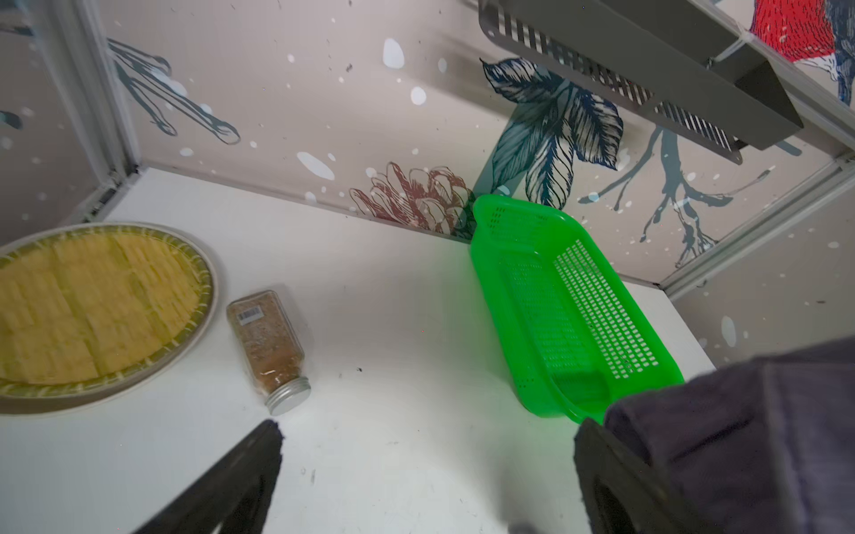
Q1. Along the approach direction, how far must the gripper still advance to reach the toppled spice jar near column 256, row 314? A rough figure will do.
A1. 19 centimeters

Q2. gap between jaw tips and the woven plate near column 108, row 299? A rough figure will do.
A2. 39 centimeters

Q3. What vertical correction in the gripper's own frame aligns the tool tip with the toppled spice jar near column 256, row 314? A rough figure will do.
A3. down 10 centimeters

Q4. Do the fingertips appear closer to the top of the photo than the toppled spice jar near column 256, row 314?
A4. no

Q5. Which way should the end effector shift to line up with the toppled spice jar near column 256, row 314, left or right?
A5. left

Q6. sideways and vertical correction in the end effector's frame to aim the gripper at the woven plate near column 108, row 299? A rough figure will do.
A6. left 32 centimeters and down 8 centimeters

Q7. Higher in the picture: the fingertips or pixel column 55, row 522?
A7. the fingertips

